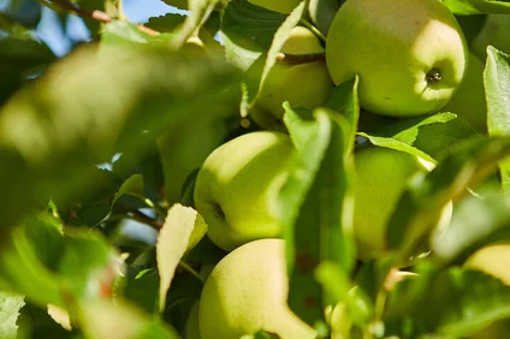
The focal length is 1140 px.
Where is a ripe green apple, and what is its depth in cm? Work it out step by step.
Position in the image: (397, 49)
Opposite edges: (339, 9), (455, 89)
Apparent size = √((455 − 339)² + (89 − 9)²) = 141 px
Physical size ≈ 7.5 cm
Depth = focal length × physical size ÷ apparent size = 1140 × 7.5 ÷ 141 = 60.6 cm
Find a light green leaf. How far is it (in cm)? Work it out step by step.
Position in the image: (176, 244)
Opposite edges: (159, 309), (189, 207)
Apparent size = √((189 − 159)² + (309 − 207)²) = 106 px
Physical size ≈ 5.0 cm
Depth = focal length × physical size ÷ apparent size = 1140 × 5.0 ÷ 106 = 53.8 cm
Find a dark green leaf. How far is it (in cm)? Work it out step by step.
Position in the image: (316, 206)
Opposite edges: (309, 323), (321, 109)
Apparent size = √((321 − 309)² + (323 − 109)²) = 214 px
Physical size ≈ 9.0 cm
Depth = focal length × physical size ÷ apparent size = 1140 × 9.0 ÷ 214 = 47.9 cm
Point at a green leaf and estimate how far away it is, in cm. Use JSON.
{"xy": [78, 130], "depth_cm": 41.7}
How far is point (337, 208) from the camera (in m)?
0.475
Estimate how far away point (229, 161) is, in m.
0.610
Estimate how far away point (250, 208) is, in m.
0.599
